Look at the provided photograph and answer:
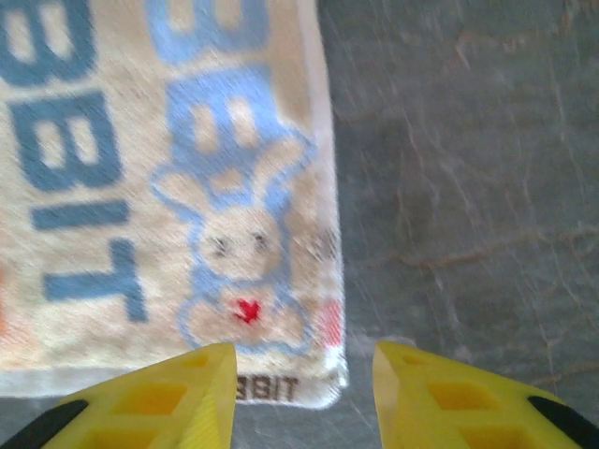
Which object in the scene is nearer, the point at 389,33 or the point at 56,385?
the point at 389,33

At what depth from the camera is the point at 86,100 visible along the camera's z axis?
13.1cm

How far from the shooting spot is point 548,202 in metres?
0.119

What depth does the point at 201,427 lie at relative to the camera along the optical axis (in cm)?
6.5

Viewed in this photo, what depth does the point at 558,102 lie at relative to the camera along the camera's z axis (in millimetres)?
114

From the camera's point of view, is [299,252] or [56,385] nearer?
[299,252]

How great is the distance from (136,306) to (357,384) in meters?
0.091

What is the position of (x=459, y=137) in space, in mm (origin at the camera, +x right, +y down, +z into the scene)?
(51, -28, 120)

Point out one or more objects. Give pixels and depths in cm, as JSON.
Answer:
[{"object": "blue bunny", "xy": [239, 253], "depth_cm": 13.2}]

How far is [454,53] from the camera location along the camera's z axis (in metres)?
0.116

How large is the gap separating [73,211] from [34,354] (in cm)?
6.5

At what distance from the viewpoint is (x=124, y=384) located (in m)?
0.069

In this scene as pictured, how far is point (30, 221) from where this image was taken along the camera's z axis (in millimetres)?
138

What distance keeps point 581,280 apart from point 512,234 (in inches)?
1.09

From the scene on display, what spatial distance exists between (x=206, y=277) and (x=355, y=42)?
9.7 centimetres

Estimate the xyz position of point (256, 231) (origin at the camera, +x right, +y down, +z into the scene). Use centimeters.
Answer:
(-1.7, 0.4, 13.1)

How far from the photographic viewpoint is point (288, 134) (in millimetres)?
123
